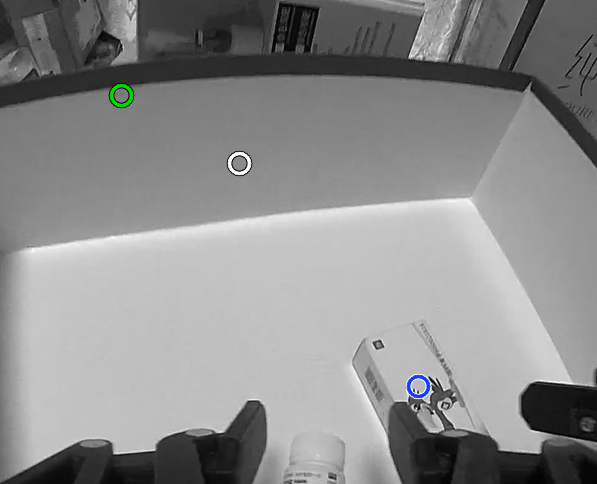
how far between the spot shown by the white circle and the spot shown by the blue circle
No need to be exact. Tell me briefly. Around 155 millimeters, point to point.
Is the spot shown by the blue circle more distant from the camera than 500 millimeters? no
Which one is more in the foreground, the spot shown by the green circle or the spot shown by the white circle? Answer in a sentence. The spot shown by the green circle is the nearer one.
